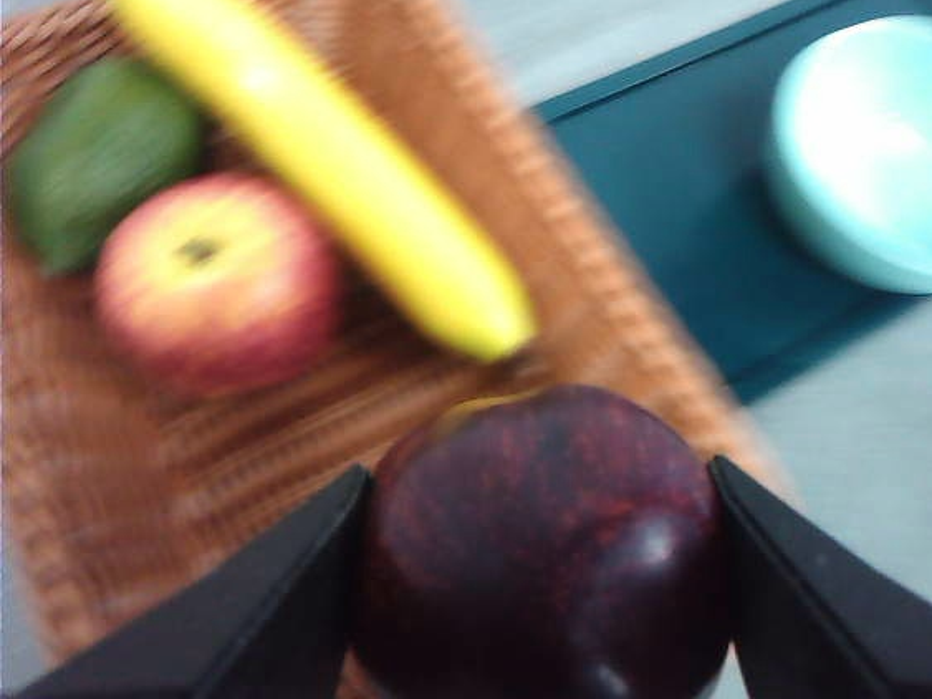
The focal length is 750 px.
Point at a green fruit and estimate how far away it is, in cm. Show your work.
Pixel: (98, 153)
Opposite edges: (17, 225), (177, 88)
Apparent size = sqrt((177 - 17)^2 + (225 - 88)^2) = 211 px
True size ≈ 7.1 cm
Depth = focal length * true size / apparent size = 750 * 7.1 / 211 = 25.2 cm
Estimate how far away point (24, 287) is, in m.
0.247
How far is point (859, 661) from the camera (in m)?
0.072
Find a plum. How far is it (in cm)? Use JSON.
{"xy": [547, 559], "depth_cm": 8.9}
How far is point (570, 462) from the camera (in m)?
0.097
